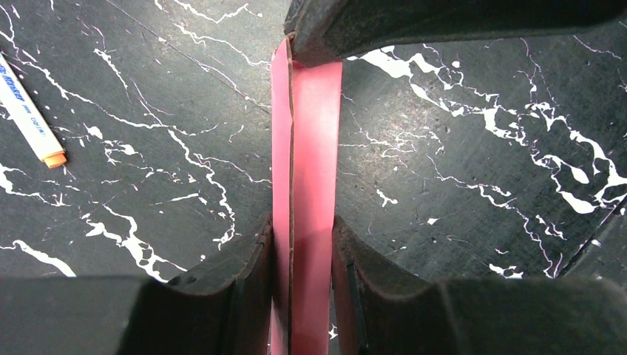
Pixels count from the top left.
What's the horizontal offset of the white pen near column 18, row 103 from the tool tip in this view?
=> 16.3 cm to the left to line up with the white pen near column 18, row 103.
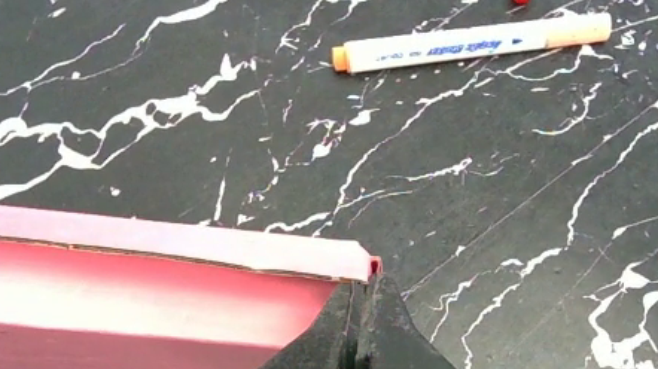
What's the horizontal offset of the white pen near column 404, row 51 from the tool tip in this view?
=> 1.2 cm to the right to line up with the white pen near column 404, row 51.
